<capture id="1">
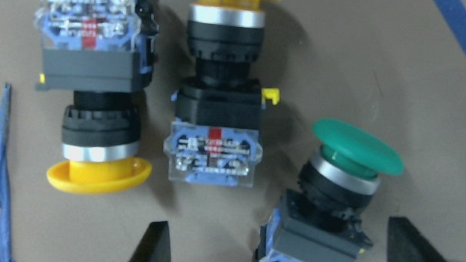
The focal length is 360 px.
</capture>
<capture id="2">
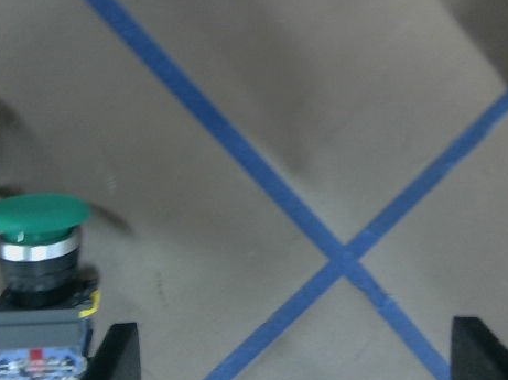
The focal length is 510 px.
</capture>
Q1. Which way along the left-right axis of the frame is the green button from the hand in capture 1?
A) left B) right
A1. B) right

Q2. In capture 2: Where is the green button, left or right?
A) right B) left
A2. B) left

